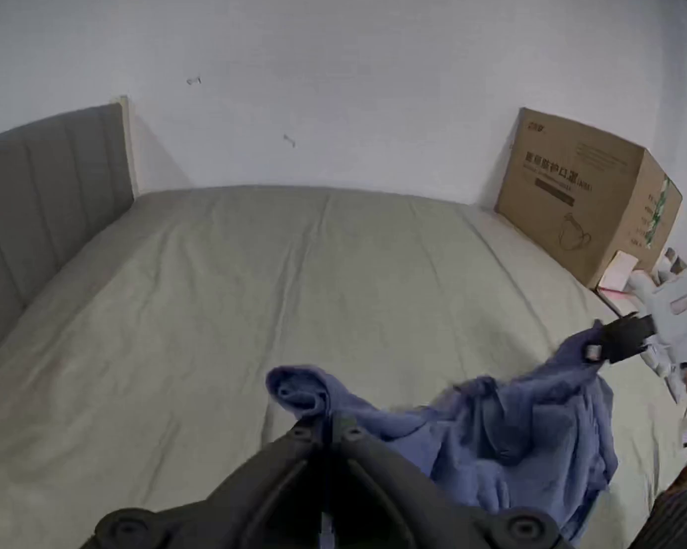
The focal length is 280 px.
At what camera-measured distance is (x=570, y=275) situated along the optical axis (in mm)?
739

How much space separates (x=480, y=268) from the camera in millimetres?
637

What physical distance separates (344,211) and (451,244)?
0.311m

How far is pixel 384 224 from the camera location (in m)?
0.763

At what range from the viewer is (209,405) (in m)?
0.271

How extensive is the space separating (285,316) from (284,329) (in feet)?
0.091

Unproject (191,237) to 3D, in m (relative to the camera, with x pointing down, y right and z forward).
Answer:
(-0.091, -0.347, 0.587)

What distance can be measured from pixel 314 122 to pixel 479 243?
2.159 feet

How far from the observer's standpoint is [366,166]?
997 mm

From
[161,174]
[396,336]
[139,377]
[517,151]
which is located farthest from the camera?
[517,151]

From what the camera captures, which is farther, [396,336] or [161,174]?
[161,174]

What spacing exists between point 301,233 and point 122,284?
403 millimetres

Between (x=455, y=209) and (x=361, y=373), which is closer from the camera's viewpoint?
(x=361, y=373)

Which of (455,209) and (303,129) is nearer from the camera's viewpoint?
(303,129)

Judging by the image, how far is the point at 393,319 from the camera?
1.440ft

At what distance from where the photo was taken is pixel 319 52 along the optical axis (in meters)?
0.742

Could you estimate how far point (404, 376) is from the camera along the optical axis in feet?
1.136

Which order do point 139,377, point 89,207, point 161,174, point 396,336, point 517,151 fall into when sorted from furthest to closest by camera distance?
point 517,151 → point 161,174 → point 89,207 → point 396,336 → point 139,377

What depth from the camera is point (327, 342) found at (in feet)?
1.249

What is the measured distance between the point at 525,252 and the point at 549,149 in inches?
18.19

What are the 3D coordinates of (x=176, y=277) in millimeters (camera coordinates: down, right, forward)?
(0, -304, 457)

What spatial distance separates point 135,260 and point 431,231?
0.746m

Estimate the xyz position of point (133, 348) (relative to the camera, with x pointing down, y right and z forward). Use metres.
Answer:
(0.098, -0.291, 0.311)
